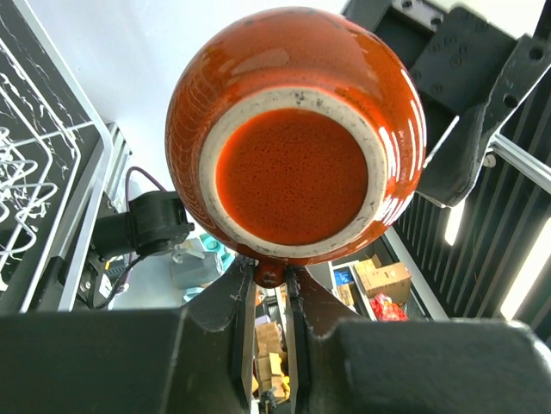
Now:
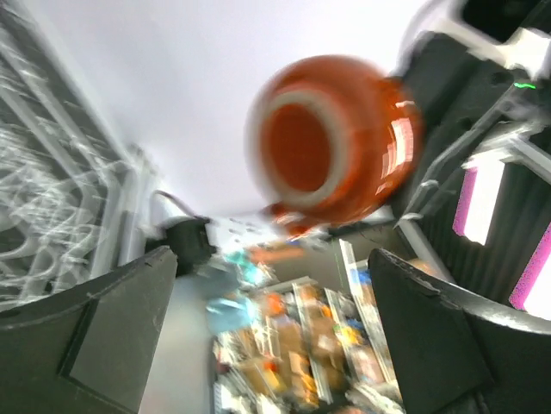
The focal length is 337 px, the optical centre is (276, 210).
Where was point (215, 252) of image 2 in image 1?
[193, 230]
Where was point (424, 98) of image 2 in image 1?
moved
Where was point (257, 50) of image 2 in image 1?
hidden
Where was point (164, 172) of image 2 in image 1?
[142, 152]
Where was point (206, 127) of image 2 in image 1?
hidden
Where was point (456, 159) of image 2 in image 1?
moved
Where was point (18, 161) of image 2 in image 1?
out of view
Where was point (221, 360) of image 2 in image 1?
hidden
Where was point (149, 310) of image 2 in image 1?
on the gripper
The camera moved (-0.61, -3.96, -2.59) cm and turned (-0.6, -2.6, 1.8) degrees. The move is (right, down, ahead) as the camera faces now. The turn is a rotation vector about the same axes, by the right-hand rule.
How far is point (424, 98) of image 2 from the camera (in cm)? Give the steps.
In image 1: it moved, so can't triangulate
Depth by eye ≈ 20.0 cm
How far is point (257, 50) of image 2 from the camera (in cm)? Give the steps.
In image 1: hidden, so can't triangulate
Depth by eye ≈ 66.1 cm
